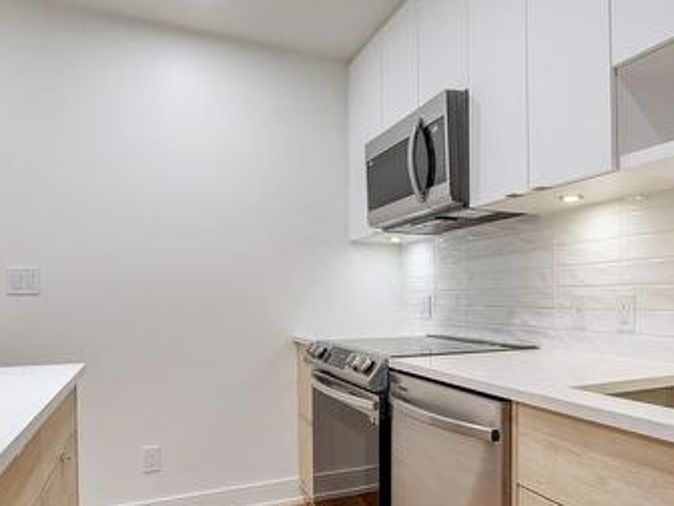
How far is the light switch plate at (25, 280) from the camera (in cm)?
240.0
